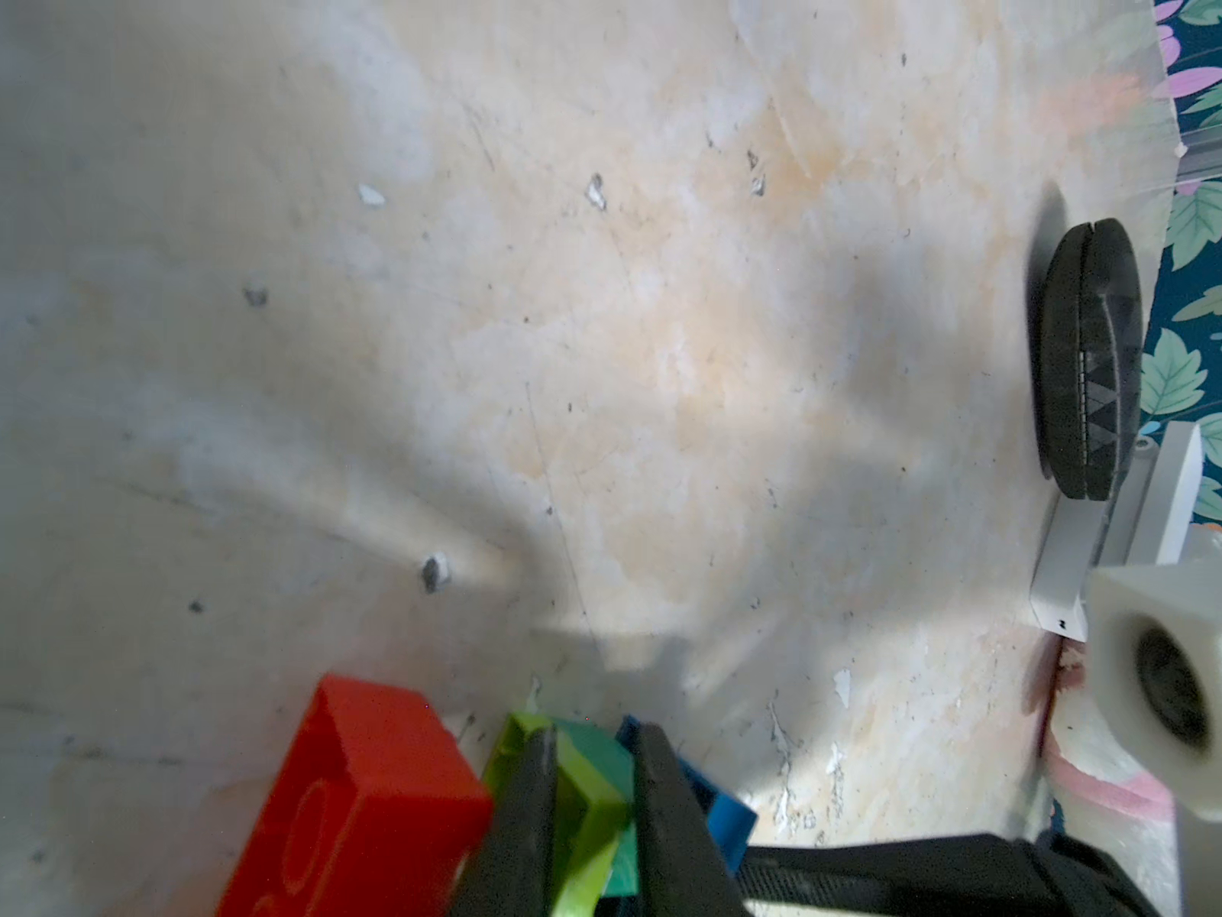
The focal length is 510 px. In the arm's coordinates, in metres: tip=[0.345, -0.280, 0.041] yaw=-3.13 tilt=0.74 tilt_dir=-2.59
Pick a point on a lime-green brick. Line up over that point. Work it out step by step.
Lime-green brick: pixel (584, 824)
Going straight down, the gripper lands at: (537, 691)
Gap right in the picture ≈ -0.017 m (measured parallel to the ground, though from here the point appears right of the landing spot)
Gap up in the picture ≈ 0.007 m (measured parallel to the ground, though from here the point appears below the landing spot)
Picture right, in the arm's axes = (cos(yaw), sin(yaw)) = (cos(-3.13), sin(-3.13)) = (-1.000, -0.012)
Picture up, in the arm's axes = (-sin(yaw), cos(yaw)) = (0.012, -1.000)
Move = gap right × picture right + gap up × picture up = -0.017 × (-1.000, -0.012) + 0.007 × (0.012, -1.000) = (0.017, -0.007) m
Goal = tip + move = (0.345, -0.280) + (0.017, -0.007) = (0.362, -0.287) m
Distance to move = √(0.017² + (-0.007)²) = 0.018 m
Already lined up (within 0.02 m)? 0.018 < 0.02, so yes
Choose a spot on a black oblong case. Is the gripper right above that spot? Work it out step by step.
Black oblong case: pixel (1086, 365)
Going straight down, the gripper lands at: (537, 691)
Gap right in the picture ≈ 0.310 m
Gap up in the picture ≈ 0.075 m
Picture right, in the arm's axes = (cos(yaw), sin(yaw)) = (cos(-3.13), sin(-3.13)) = (-1.000, -0.012)
Picture up, in the arm's axes = (-sin(yaw), cos(yaw)) = (0.012, -1.000)
Move = gap right × picture right + gap up × picture up = 0.310 × (-1.000, -0.012) + 0.075 × (0.012, -1.000) = (-0.309, -0.079) m
Goal = tip + move = (0.345, -0.280) + (-0.309, -0.079) = (0.036, -0.359) m
Distance to move = √((-0.309)² + (-0.079)²) = 0.319 m
Lined up (within 0.02 m)? 0.319 ≥ 0.02, so no
